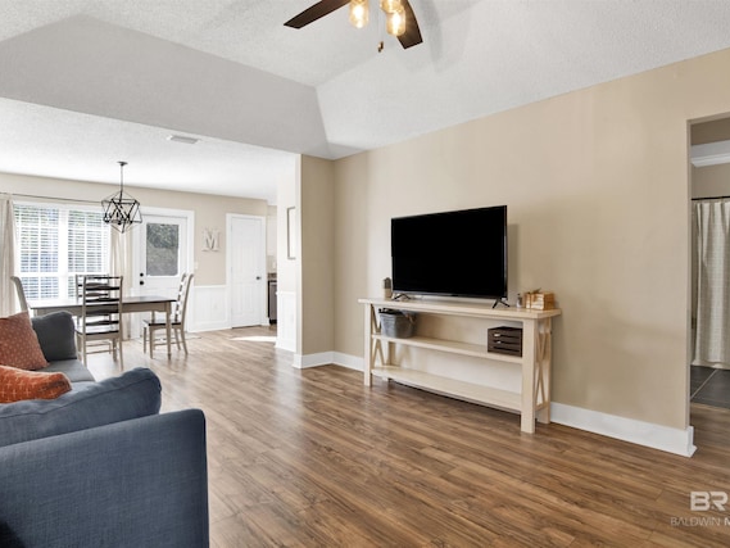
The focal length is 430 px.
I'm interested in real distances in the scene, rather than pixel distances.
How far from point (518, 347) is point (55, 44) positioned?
387 centimetres

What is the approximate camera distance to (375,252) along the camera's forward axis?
475cm

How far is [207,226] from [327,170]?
364cm

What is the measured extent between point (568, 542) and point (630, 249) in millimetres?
1934

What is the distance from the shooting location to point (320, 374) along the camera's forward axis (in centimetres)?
468

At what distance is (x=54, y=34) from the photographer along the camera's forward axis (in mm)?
2847

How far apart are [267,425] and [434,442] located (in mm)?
1226

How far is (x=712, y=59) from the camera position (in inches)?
102

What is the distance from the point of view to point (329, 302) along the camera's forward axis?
520 centimetres

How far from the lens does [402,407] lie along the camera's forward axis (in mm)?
3574

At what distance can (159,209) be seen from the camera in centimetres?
738

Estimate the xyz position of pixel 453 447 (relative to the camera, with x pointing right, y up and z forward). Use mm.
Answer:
(574, -1123, 2777)

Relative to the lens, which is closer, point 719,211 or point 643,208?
point 643,208

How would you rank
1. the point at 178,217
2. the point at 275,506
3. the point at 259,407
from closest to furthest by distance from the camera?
1. the point at 275,506
2. the point at 259,407
3. the point at 178,217

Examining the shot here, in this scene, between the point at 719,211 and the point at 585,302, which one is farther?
the point at 719,211

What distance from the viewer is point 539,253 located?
3.37 meters

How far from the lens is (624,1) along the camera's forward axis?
2457 mm

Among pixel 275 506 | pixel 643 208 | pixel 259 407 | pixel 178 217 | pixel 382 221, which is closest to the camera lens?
pixel 275 506

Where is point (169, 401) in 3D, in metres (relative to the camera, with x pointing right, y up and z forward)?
(-1.69, -1.10, 3.71)

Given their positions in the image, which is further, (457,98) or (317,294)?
(317,294)

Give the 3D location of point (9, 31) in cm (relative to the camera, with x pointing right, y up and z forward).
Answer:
(-227, 155, 274)

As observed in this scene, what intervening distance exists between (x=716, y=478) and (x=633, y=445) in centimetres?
48

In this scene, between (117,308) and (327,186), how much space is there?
2.94 meters
